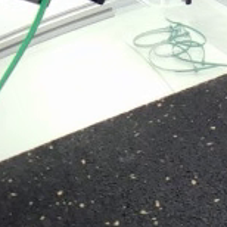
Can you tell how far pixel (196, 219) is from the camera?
0.338 m
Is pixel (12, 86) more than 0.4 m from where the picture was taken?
yes
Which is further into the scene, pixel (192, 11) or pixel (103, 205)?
pixel (192, 11)
